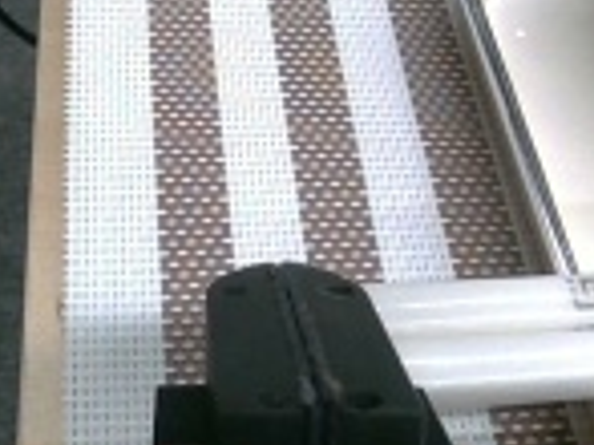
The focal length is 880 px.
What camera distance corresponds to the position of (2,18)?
3.612 feet

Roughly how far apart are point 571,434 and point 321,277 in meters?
0.05

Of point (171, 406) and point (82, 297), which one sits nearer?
point (171, 406)

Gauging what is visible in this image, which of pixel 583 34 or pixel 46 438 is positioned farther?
pixel 583 34

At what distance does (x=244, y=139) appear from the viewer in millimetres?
150

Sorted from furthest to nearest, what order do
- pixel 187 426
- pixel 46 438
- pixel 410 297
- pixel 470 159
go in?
pixel 470 159
pixel 46 438
pixel 410 297
pixel 187 426

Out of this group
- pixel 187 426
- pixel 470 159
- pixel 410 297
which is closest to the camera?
pixel 187 426

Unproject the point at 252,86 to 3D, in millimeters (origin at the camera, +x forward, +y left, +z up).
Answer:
(157, 8, 24)

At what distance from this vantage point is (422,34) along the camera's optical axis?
0.554 ft

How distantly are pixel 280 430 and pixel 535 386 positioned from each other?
4.3 cm

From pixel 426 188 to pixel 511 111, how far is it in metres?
0.02

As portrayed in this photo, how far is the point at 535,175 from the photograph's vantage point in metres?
0.13

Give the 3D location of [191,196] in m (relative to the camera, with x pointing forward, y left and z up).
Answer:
(0.143, 0.017, 0.004)

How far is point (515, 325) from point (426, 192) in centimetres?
4.6

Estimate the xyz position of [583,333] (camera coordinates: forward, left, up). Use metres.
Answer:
(0.106, -0.033, -0.013)

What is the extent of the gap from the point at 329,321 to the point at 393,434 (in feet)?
0.06

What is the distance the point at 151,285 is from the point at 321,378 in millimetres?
61

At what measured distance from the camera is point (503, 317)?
0.11 meters

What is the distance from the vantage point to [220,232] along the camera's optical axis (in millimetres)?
139

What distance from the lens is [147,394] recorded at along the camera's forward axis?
122 mm

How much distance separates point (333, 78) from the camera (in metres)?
0.16

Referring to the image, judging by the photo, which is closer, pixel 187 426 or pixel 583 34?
pixel 187 426

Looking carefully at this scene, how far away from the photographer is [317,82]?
160 millimetres
